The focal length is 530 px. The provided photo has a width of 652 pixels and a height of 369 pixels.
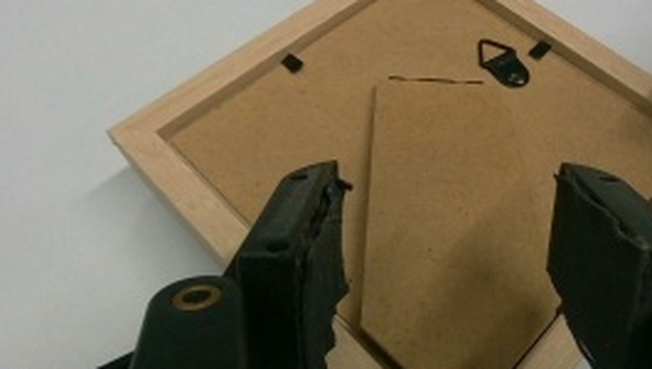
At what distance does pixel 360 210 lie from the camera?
0.414 feet

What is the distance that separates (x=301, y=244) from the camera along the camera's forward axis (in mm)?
74

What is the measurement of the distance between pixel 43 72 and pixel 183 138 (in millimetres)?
85

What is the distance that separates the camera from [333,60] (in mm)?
153

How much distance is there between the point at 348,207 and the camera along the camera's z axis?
0.127 metres

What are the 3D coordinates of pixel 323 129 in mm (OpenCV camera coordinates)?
(0, -14, 140)

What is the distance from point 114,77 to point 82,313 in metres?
0.082

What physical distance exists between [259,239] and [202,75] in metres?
0.086

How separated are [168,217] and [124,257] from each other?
0.63 inches

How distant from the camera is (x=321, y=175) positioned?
92 millimetres

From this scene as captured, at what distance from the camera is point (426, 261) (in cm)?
11.4

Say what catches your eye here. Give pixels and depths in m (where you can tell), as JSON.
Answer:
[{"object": "black hanger", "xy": [505, 62]}, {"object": "fold-out stand leg", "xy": [444, 200], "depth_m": 0.122}]

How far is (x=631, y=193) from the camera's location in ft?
0.251

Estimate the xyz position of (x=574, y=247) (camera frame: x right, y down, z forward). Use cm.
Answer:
(4.0, 1.0, 8.1)

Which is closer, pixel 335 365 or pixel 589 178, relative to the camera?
pixel 589 178

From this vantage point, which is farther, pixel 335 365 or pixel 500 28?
pixel 500 28

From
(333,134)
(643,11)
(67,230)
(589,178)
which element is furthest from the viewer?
(643,11)

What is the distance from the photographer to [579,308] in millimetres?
80
